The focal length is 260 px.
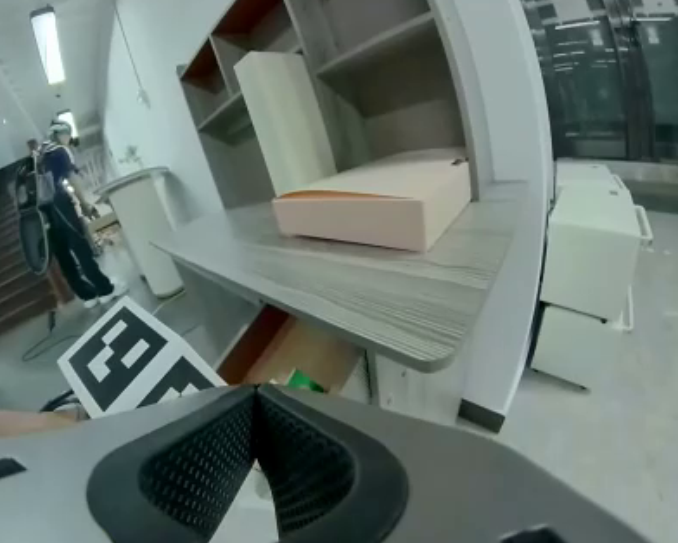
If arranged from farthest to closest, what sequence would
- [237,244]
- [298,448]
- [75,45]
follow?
1. [75,45]
2. [237,244]
3. [298,448]

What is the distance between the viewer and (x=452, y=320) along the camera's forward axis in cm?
18.2

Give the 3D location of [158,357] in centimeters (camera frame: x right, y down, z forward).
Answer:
(-9.6, 5.0, 11.7)

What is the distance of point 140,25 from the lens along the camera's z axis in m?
0.796

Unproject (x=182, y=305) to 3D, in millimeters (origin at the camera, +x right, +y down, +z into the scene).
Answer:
(-801, 190, 1187)

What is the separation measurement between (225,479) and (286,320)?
35.0 centimetres

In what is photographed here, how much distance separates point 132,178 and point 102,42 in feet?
6.011

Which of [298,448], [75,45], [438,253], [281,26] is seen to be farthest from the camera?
[75,45]

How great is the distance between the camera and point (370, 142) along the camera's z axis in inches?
22.48

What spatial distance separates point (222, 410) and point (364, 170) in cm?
43.1

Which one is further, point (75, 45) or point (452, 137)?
point (75, 45)

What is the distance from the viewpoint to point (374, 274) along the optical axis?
0.261 m

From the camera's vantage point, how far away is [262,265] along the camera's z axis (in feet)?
1.113

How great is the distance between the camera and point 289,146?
42.1 centimetres

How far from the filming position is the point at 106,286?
4.611ft

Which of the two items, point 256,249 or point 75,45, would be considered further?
point 75,45

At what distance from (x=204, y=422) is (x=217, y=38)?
34.09 inches

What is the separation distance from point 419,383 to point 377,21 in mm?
644

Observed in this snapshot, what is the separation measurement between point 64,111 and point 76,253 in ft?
8.188

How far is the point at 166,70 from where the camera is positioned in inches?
34.72

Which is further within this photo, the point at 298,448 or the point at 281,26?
the point at 281,26

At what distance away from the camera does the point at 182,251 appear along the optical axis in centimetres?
51.7

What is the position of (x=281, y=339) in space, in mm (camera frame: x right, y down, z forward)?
(-88, 109, 398)
